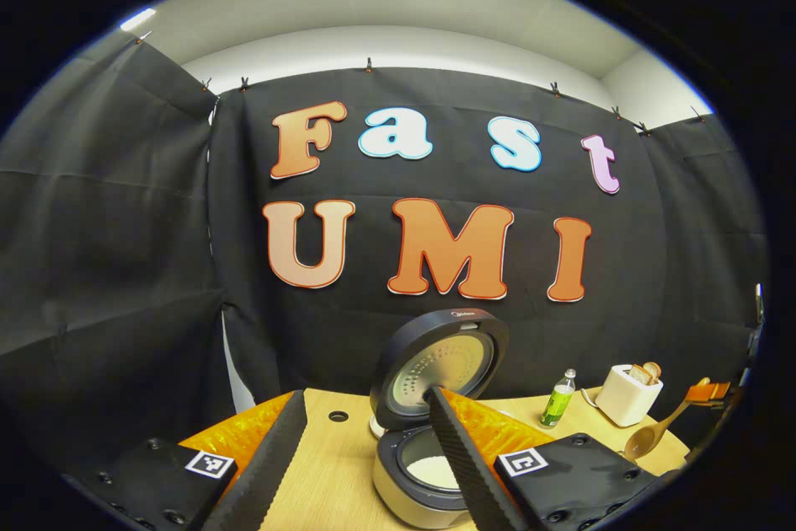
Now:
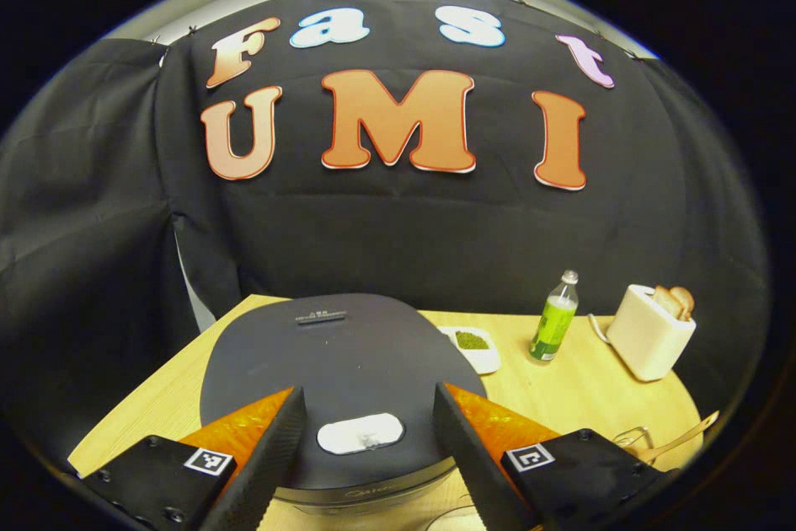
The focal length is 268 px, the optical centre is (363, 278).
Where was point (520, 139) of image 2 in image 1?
[540, 264]
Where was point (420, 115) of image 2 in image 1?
[471, 251]
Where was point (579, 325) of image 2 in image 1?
[575, 399]
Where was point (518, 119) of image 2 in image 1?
[541, 246]
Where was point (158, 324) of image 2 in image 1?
[200, 409]
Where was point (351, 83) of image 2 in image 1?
[418, 213]
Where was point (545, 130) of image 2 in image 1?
[559, 254]
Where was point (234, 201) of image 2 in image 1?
[292, 303]
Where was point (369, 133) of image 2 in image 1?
[429, 265]
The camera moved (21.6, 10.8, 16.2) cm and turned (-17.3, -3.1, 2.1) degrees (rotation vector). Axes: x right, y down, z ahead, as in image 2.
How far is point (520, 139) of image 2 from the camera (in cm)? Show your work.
Same point in image 1: (540, 264)
Lens distortion: too large to triangulate
Depth by eye ≈ 48.1 cm
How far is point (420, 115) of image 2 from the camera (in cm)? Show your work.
Same point in image 1: (471, 251)
Lens distortion: too large to triangulate
Depth by eye ≈ 50.5 cm
